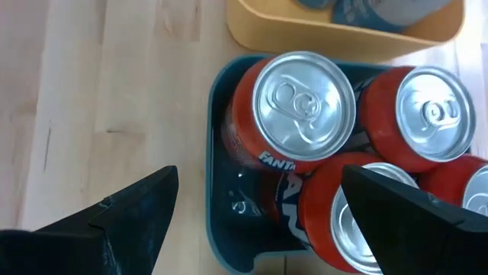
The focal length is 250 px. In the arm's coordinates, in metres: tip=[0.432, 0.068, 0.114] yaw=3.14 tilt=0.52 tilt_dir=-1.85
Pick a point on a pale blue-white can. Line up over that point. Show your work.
Pale blue-white can: pixel (386, 15)
Spot straight below the gripper: (234, 174)
Error right in the picture ≈ 0.122 m
Error up in the picture ≈ 0.134 m
Picture right, in the arm's axes = (cos(yaw), sin(yaw)) = (cos(3.14), sin(3.14)) = (-1.000, 0.002)
Picture up, in the arm's axes = (-sin(yaw), cos(yaw)) = (-0.002, -1.000)
Move = error right · picture right + error up · picture up = 0.122 · (-1.000, 0.002) + 0.134 · (-0.002, -1.000) = (-0.122, -0.134) m
Goal = tip + move = (0.432, 0.068) + (-0.122, -0.134) = (0.310, -0.066) m
Length of the move = √((-0.122)² + (-0.134)²) = 0.181 m
Already lined up (within 0.02 m)? 0.181 ≥ 0.02, so no
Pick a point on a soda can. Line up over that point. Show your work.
Soda can: pixel (288, 123)
Spot straight below the gripper: (234, 174)
Error right in the picture ≈ 0.011 m
Error up in the picture ≈ 0.026 m
Picture right, in the arm's axes = (cos(yaw), sin(yaw)) = (cos(3.14), sin(3.14)) = (-1.000, 0.002)
Picture up, in the arm's axes = (-sin(yaw), cos(yaw)) = (-0.002, -1.000)
Move = error right · picture right + error up · picture up = 0.011 · (-1.000, 0.002) + 0.026 · (-0.002, -1.000) = (-0.011, -0.026) m
Goal = tip + move = (0.432, 0.068) + (-0.011, -0.026) = (0.421, 0.042) m
Length of the move = √((-0.011)² + (-0.026)²) = 0.028 m
Already lined up (within 0.02 m)? 0.028 ≥ 0.02, so no
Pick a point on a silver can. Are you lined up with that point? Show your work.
Silver can: pixel (351, 244)
Spot straight below the gripper: (234, 174)
Error right in the picture ≈ 0.041 m
Error up in the picture ≈ -0.031 m
Picture right, in the arm's axes = (cos(yaw), sin(yaw)) = (cos(3.14), sin(3.14)) = (-1.000, 0.002)
Picture up, in the arm's axes = (-sin(yaw), cos(yaw)) = (-0.002, -1.000)
Move = error right · picture right + error up · picture up = 0.041 · (-1.000, 0.002) + (-0.031) · (-0.002, -1.000) = (-0.041, 0.031) m
Goal = tip + move = (0.432, 0.068) + (-0.041, 0.031) = (0.391, 0.099) m
Length of the move = √((-0.041)² + 0.031²) = 0.051 m
Lined up (within 0.02 m)? 0.051 ≥ 0.02, so no
